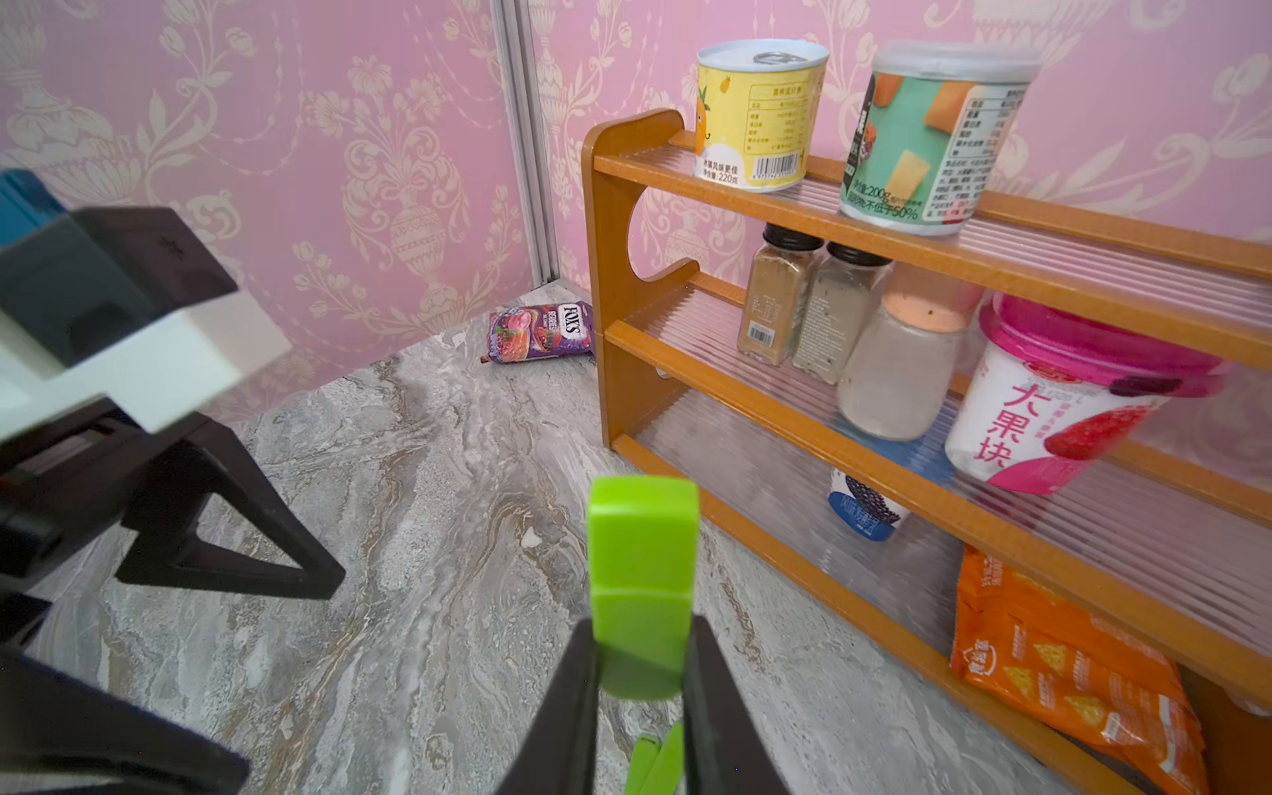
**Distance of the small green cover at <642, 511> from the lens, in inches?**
2.8 inches

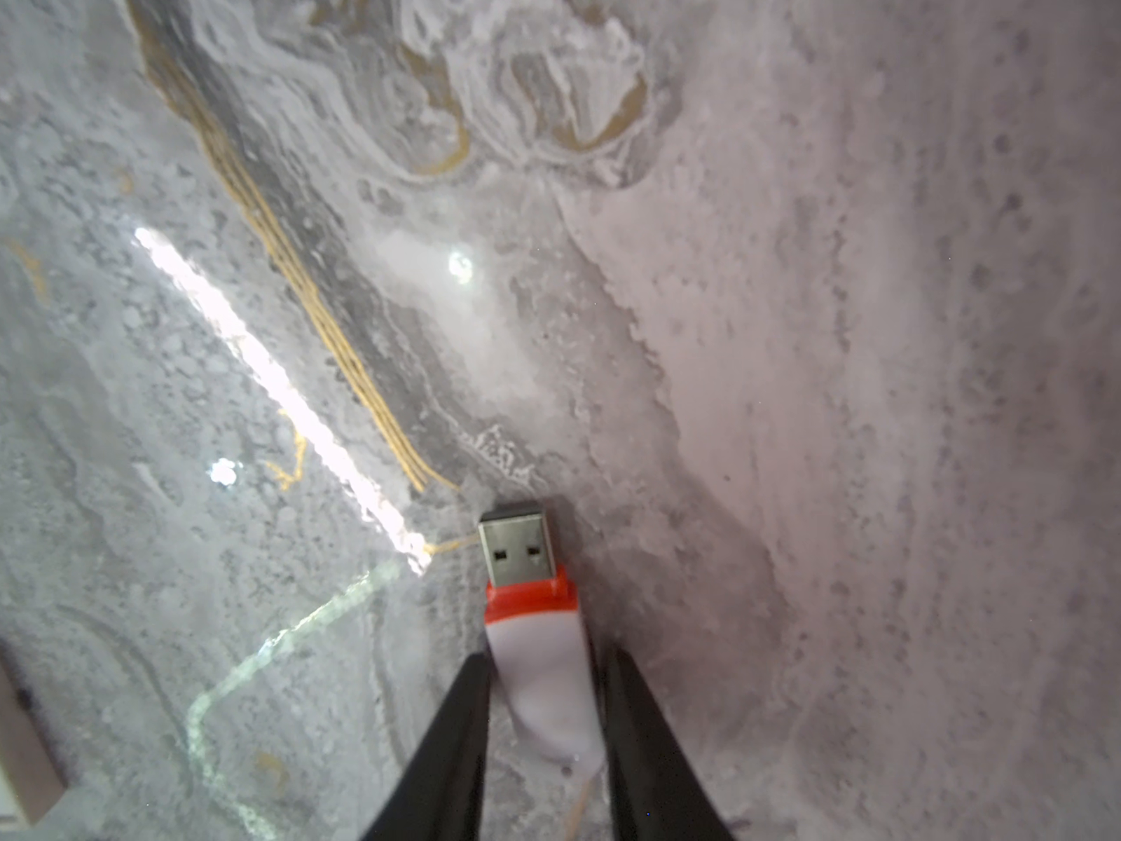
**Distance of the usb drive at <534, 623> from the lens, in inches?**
3.3 inches

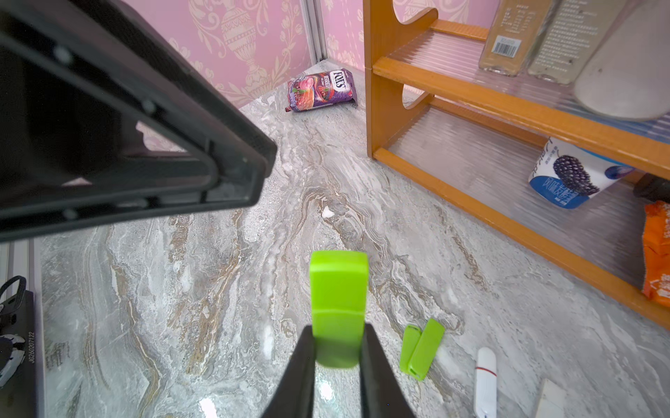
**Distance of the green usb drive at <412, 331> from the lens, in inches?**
10.3 inches

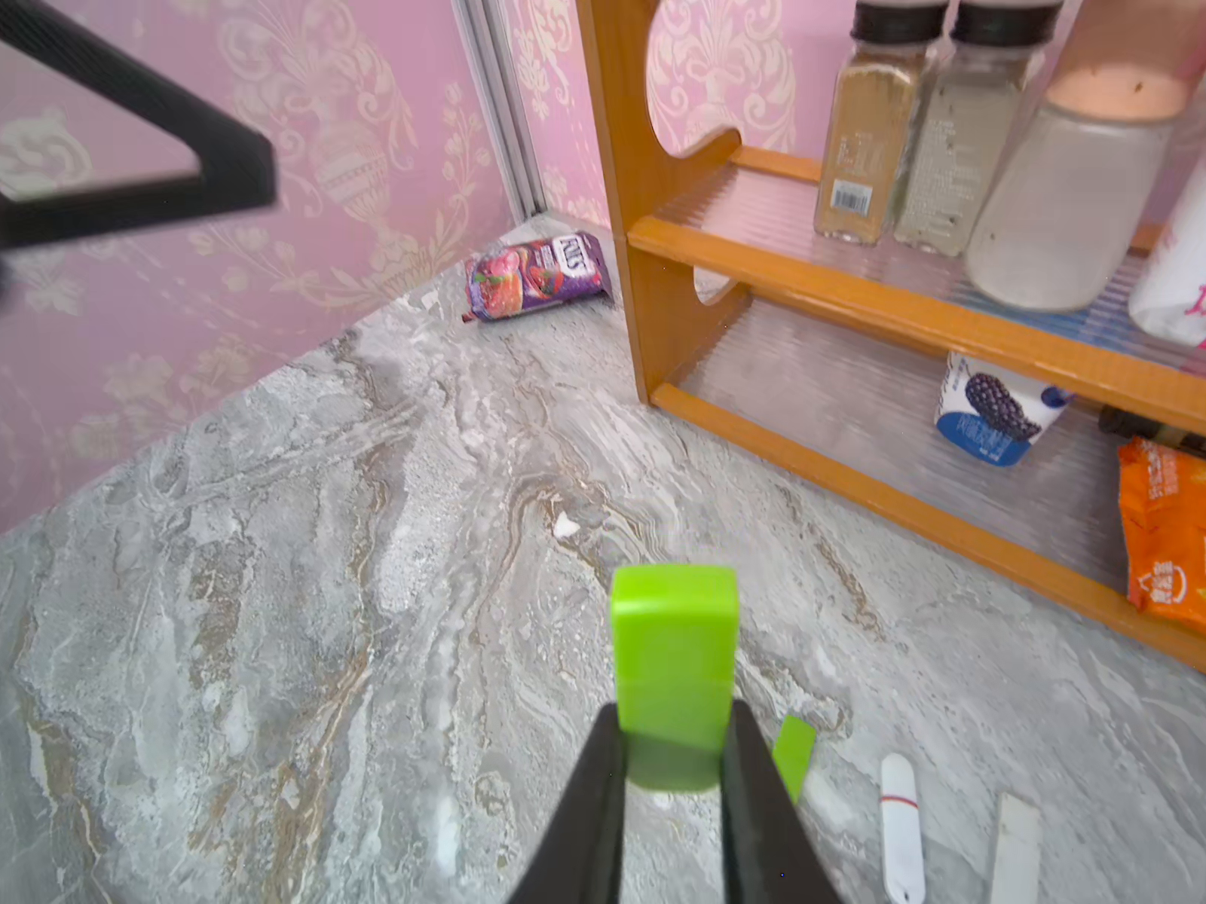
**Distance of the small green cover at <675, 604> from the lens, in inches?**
2.9 inches

